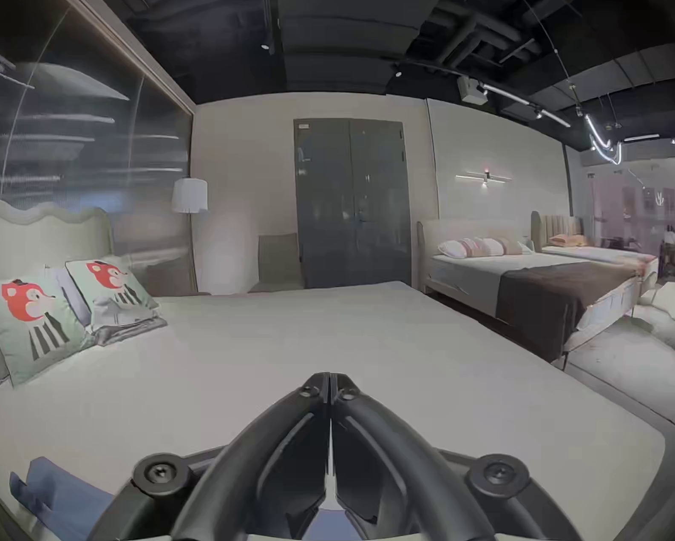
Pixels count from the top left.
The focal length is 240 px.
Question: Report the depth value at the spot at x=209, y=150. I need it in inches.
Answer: approx. 100.5 in

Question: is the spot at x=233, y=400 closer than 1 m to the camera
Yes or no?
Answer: yes

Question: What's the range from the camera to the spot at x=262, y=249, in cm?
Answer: approx. 210.7 cm

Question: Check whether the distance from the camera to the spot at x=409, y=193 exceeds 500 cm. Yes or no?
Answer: no

